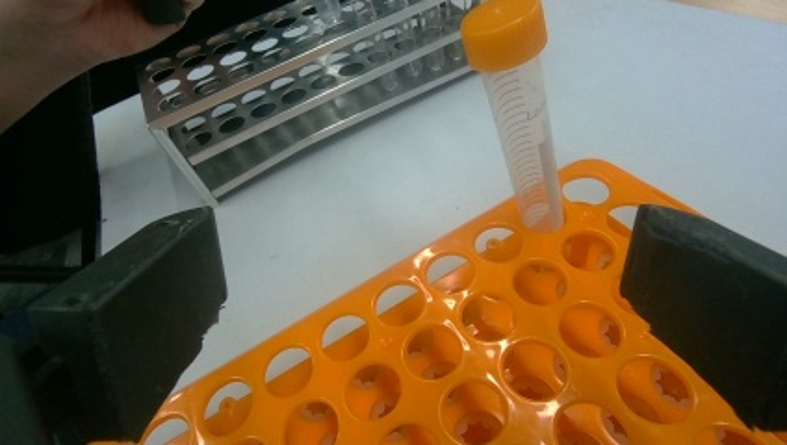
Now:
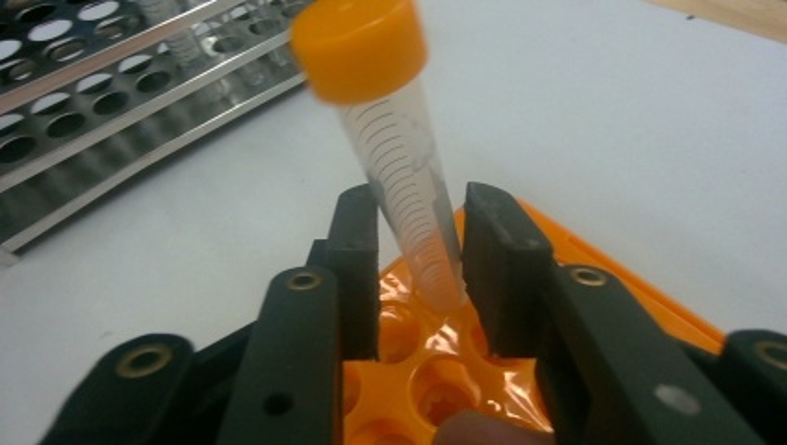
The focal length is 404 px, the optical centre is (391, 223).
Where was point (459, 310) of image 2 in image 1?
[555, 231]
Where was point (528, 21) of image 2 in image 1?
[639, 41]
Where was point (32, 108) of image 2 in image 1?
[242, 99]
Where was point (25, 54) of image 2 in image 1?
[251, 59]
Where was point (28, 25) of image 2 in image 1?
[250, 42]
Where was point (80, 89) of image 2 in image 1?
[273, 88]
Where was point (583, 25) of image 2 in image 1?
[697, 43]
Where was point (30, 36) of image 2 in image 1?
[252, 48]
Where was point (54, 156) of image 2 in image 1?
[255, 130]
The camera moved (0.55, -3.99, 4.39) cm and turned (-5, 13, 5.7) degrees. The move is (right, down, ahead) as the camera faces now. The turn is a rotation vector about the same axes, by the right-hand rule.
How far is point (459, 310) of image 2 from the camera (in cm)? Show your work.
In image 1: (555, 231)
Lens distortion: small
Without the rotation = (555, 231) rotated by (5, -13, -5.7) degrees = (454, 185)
Parallax in y = 185 - 310 = -125 px
Pixels from centre = 185 - 223 = -38 px
Depth = (focal length × move down - pixels from centre × move ahead) / parallax = (404 × (-3.99) - (-38) × 4.39) / (-125) = (-1611.96 - (-166.82)) / (-125) = -1445.14 / (-125) = 11.6 cm
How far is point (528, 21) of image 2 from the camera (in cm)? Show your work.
In image 1: (639, 41)
Lens distortion: small
Without the rotation = (639, 41) rotated by (5, -13, -5.7) degrees = (515, -1)
Parallax in y = -1 - 21 = -22 px
Pixels from centre = -1 - 223 = -224 px
Depth = (focal length × move down - pixels from centre × move ahead) / parallax = (404 × (-3.99) - (-224) × 4.39) / (-22) = (-1611.96 - (-983.36)) / (-22) = -628.6 / (-22) = 28.6 cm
